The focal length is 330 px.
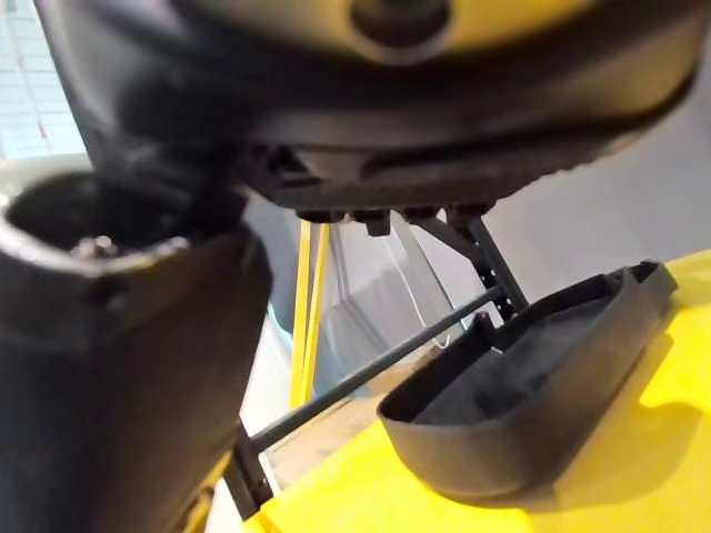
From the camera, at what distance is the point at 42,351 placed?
0.116 feet

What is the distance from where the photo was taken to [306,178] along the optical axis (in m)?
0.061

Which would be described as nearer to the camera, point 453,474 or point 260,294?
point 260,294

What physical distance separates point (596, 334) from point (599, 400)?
0.033m

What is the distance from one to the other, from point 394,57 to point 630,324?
219 mm

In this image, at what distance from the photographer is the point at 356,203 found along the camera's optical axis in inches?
2.76

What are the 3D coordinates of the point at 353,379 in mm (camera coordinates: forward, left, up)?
(515, 14, -162)

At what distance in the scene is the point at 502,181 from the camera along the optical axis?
6.5 cm

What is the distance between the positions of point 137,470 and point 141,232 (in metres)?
0.033

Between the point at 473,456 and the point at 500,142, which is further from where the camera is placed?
the point at 473,456

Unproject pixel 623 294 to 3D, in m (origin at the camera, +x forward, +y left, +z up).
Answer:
(0.200, -0.154, -0.013)

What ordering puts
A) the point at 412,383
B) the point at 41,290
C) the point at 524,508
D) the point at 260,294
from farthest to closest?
the point at 412,383 → the point at 524,508 → the point at 260,294 → the point at 41,290

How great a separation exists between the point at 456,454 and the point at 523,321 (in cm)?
27.2

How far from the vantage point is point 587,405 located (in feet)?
0.562

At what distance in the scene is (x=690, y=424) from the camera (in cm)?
14.0

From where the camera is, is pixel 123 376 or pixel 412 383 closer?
pixel 123 376

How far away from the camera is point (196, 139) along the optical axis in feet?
0.169

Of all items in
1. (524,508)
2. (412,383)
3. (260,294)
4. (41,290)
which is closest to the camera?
(41,290)

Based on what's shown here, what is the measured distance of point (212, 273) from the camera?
4.9cm

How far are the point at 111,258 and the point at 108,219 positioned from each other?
0.014m

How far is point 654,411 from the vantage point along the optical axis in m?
0.159

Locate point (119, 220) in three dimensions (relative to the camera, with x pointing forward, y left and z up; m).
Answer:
(0.049, 0.036, 0.008)

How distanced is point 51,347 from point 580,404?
204mm
